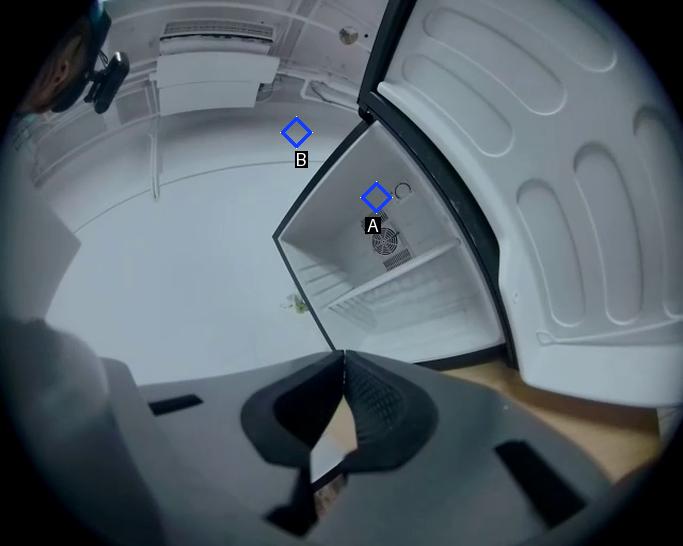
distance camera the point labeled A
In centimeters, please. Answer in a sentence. The scene depth at the point labeled A is 43.2 centimeters.
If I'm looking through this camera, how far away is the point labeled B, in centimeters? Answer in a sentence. Along the camera's viewing axis, the point labeled B is 136.1 centimeters out.
